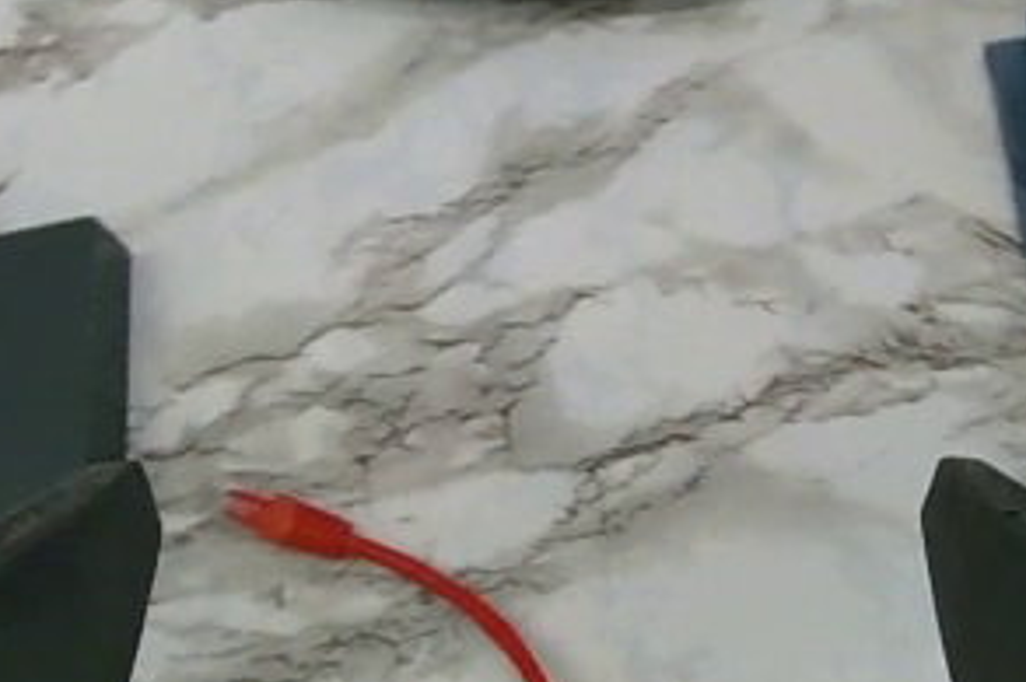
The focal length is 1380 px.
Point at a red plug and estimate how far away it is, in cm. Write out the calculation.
Location: (302, 526)
Edges: (229, 498), (355, 549)
Apparent size = √((355 − 229)² + (549 − 498)²) = 136 px
Physical size ≈ 3.8 cm
Depth = focal length × physical size ÷ apparent size = 1380 × 3.8 ÷ 136 = 38.6 cm
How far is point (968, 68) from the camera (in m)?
0.401
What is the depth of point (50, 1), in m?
0.471
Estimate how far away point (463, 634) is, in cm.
35.6
